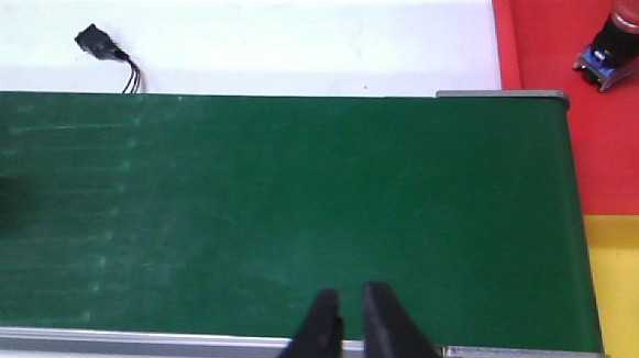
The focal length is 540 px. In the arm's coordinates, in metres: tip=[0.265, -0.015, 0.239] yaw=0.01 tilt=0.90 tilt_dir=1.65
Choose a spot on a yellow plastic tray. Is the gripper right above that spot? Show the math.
Yellow plastic tray: pixel (616, 292)
Going straight down, the gripper lands at: (359, 327)
Offset right in the picture ~ 0.139 m
Offset up in the picture ~ 0.073 m
Picture right, in the arm's axes = (cos(yaw), sin(yaw)) = (cos(0.01), sin(0.01)) = (1.000, 0.010)
Picture up, in the arm's axes = (-sin(yaw), cos(yaw)) = (-0.010, 1.000)
Move = offset right * picture right + offset up * picture up = 0.139 * (1.000, 0.010) + 0.073 * (-0.010, 1.000) = (0.138, 0.074) m
Target = tip + move = (0.265, -0.015) + (0.138, 0.074) = (0.403, 0.059) m
Distance to move = sqrt(0.138**2 + 0.074**2) = 0.157 m
Lined up (within 0.02 m)? 0.157 >= 0.02, so no
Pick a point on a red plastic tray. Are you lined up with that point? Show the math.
Red plastic tray: pixel (616, 137)
Going straight down, the gripper lands at: (359, 327)
Offset right in the picture ~ 0.166 m
Offset up in the picture ~ 0.180 m
Picture right, in the arm's axes = (cos(yaw), sin(yaw)) = (cos(0.01), sin(0.01)) = (1.000, 0.010)
Picture up, in the arm's axes = (-sin(yaw), cos(yaw)) = (-0.010, 1.000)
Move = offset right * picture right + offset up * picture up = 0.166 * (1.000, 0.010) + 0.180 * (-0.010, 1.000) = (0.164, 0.182) m
Target = tip + move = (0.265, -0.015) + (0.164, 0.182) = (0.429, 0.167) m
Distance to move = sqrt(0.164**2 + 0.182**2) = 0.245 m
Lined up (within 0.02 m)? 0.245 >= 0.02, so no
